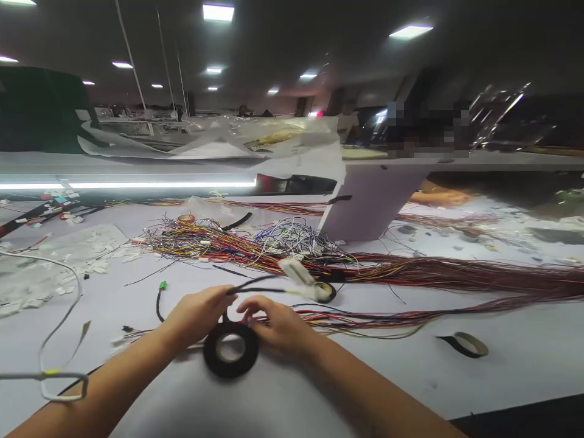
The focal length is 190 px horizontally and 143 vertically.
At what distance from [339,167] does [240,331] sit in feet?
1.19

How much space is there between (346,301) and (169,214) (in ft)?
2.15

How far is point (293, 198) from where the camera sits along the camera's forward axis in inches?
35.00

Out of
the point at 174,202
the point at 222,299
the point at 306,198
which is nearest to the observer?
the point at 222,299

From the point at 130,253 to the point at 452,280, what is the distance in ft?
2.80

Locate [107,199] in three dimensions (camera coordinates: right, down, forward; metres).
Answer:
(-0.761, -0.110, 0.639)

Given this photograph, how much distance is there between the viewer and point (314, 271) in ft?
1.70

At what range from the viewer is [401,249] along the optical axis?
2.335 ft

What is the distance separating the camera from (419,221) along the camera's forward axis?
0.93m

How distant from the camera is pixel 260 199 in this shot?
0.83m

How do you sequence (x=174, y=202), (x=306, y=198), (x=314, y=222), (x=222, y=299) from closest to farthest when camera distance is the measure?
(x=222, y=299)
(x=314, y=222)
(x=174, y=202)
(x=306, y=198)

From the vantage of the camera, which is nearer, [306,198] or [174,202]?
[174,202]

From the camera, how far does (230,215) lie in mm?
696

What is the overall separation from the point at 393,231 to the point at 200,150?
788 mm

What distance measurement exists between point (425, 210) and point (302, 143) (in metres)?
0.88

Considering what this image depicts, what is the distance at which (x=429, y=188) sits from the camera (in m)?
1.34

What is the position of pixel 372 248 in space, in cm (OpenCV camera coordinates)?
(23.4, 12.1, 67.6)

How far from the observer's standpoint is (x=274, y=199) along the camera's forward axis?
2.816ft

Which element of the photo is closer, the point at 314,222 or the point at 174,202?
the point at 314,222

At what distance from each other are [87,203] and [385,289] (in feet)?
3.60

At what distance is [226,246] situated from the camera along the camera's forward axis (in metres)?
0.52

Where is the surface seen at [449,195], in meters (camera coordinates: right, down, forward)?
(0.707, -0.147, 1.116)
